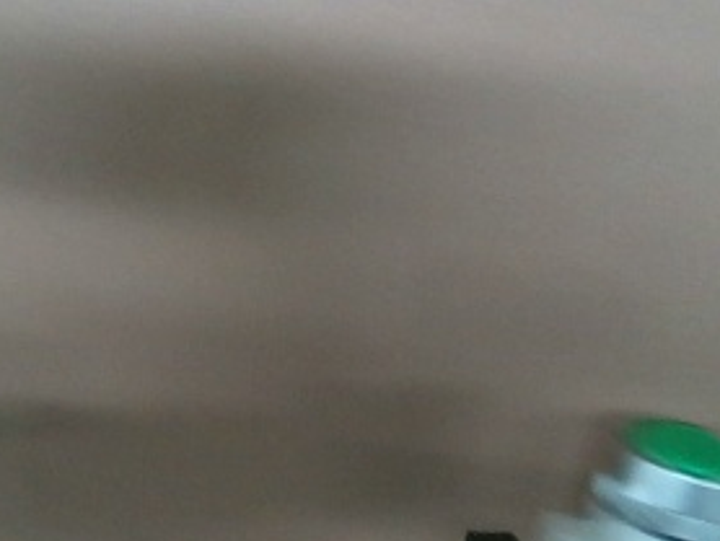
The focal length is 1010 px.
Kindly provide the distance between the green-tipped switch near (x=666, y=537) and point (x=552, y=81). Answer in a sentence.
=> The direct distance between the green-tipped switch near (x=666, y=537) and point (x=552, y=81) works out to 9.9cm.
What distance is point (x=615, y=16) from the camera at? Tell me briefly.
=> The picture puts point (x=615, y=16) at a depth of 21.1cm.
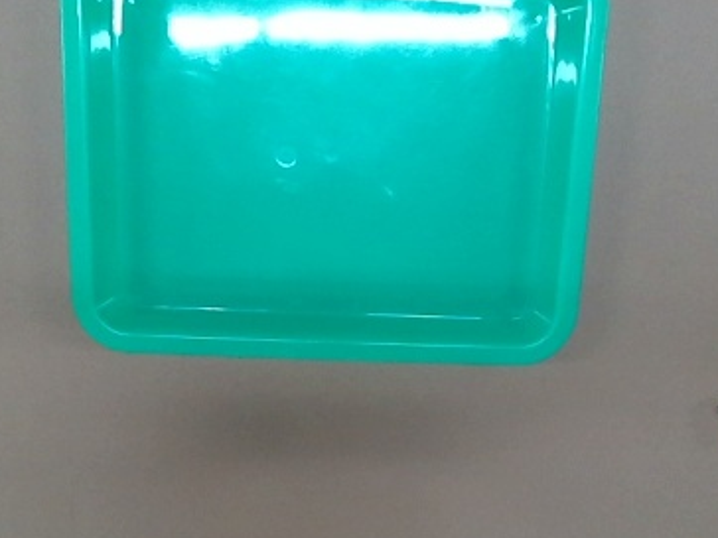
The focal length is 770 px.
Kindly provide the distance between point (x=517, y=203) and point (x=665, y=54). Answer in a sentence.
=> The direct distance between point (x=517, y=203) and point (x=665, y=54) works out to 13.5cm.
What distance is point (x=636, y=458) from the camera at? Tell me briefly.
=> The picture puts point (x=636, y=458) at a depth of 55.7cm.
